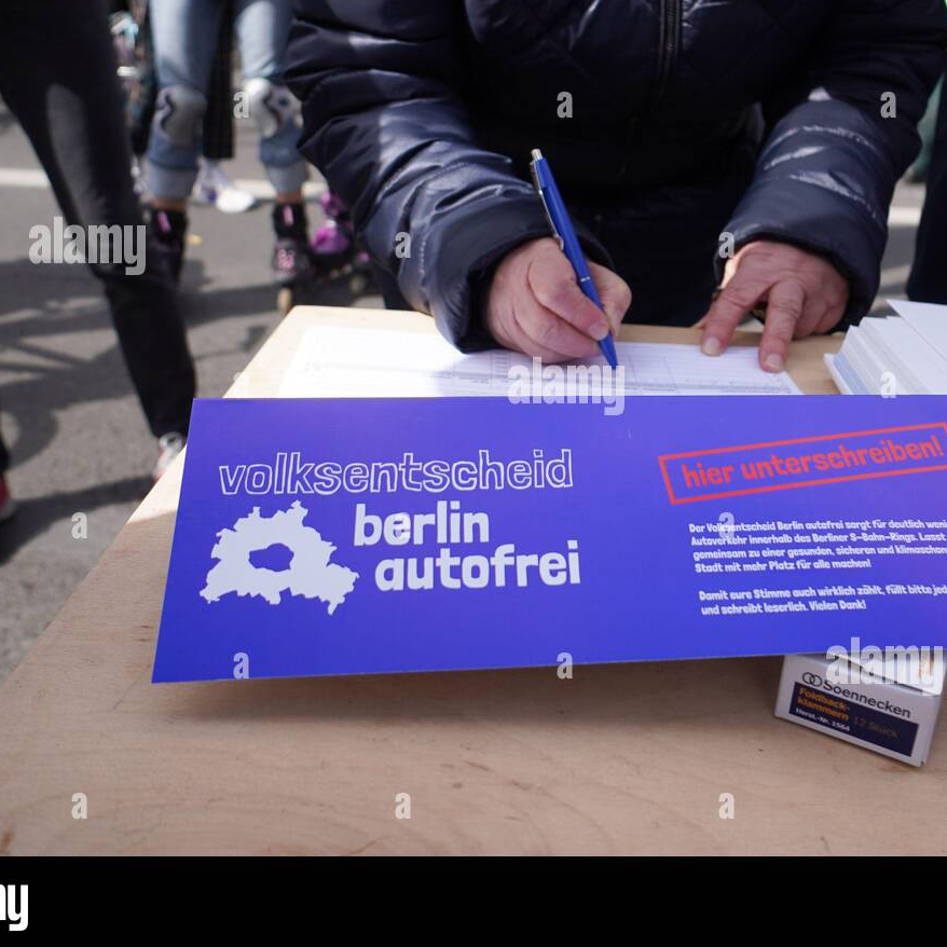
lens-to-blue ballpoint pen located at (570, 239) distance: 69.9 centimeters
required jaw opening for the blue ballpoint pen located at (570, 239): 1.1 centimeters
object length the blue ballpoint pen located at (570, 239): 13.7 centimeters
